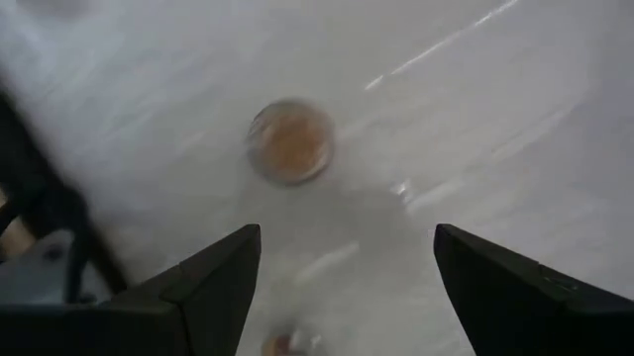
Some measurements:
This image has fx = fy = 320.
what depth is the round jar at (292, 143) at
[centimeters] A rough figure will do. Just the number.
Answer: 18
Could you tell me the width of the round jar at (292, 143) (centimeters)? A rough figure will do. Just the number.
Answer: 5
